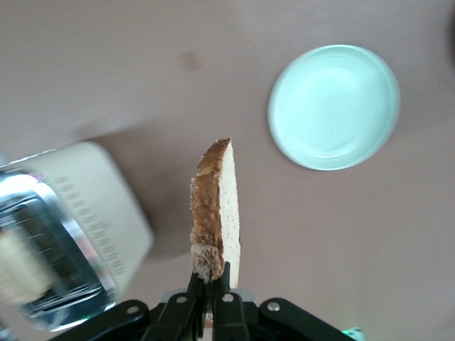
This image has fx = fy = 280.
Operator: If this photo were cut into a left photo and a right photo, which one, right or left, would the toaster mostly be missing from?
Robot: right
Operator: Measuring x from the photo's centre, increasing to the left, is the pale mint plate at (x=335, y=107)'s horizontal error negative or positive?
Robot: negative
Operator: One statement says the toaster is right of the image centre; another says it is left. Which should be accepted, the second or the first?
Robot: the second
